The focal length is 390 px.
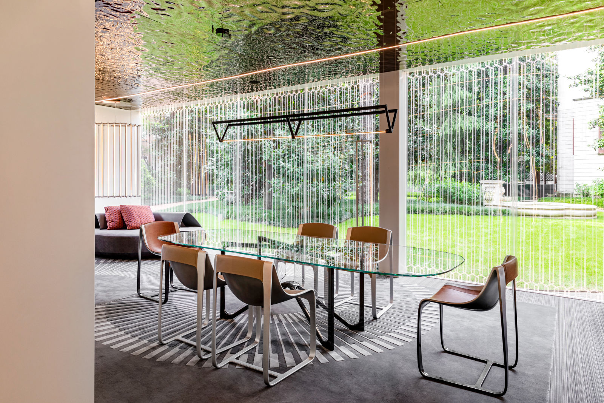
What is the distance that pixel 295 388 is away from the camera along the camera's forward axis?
263cm

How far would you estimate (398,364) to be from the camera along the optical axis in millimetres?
3012

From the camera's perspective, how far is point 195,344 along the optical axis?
3.33 m

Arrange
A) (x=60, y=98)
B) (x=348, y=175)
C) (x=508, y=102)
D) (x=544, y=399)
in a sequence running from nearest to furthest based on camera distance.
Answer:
(x=60, y=98) → (x=544, y=399) → (x=508, y=102) → (x=348, y=175)

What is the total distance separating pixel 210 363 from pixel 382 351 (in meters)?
1.40

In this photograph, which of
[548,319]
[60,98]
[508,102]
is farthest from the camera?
[508,102]

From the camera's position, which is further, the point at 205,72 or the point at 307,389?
the point at 205,72

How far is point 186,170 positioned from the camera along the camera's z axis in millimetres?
8297

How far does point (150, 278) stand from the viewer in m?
5.58

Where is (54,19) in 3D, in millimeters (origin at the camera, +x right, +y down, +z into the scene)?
(-813, -596, 1271)

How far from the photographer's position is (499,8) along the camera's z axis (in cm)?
346

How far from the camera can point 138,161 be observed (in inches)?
337

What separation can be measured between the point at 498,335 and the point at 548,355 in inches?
17.8

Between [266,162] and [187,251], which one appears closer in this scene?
[187,251]

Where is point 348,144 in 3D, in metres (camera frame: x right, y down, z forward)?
(0.75, -0.92, 6.18)

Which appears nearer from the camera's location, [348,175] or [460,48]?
[460,48]

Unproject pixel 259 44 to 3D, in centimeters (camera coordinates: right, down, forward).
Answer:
(-49, -182, 448)

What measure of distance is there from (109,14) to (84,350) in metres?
3.50

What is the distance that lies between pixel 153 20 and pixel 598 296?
588 centimetres

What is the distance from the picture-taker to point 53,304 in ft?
4.19

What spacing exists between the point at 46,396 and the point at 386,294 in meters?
4.14

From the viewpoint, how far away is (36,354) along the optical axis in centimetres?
124

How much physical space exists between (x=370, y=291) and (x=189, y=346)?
2408mm
